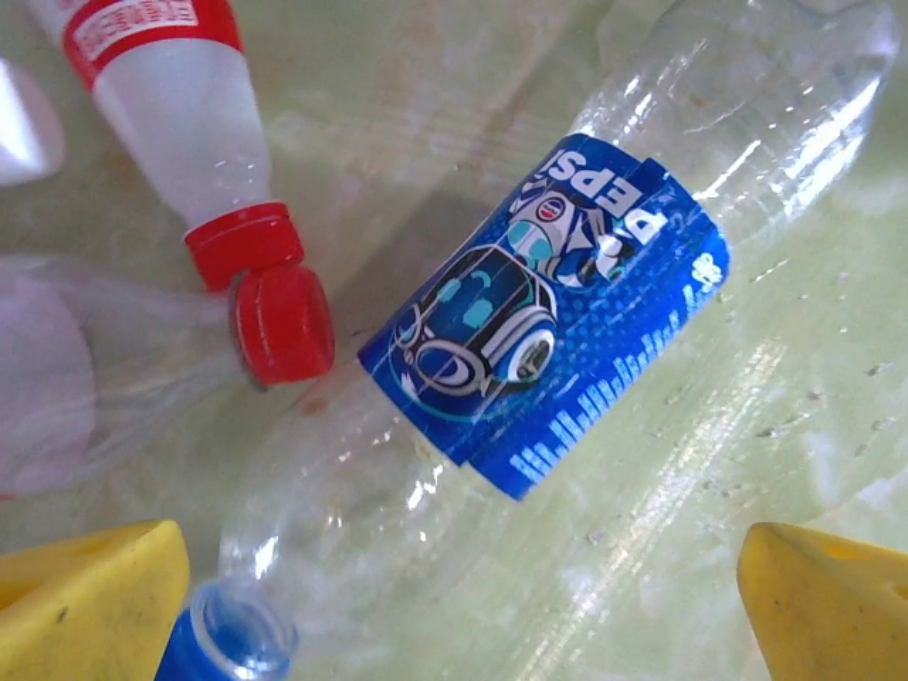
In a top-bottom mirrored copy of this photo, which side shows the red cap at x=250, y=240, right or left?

left

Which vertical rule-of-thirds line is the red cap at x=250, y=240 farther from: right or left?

right

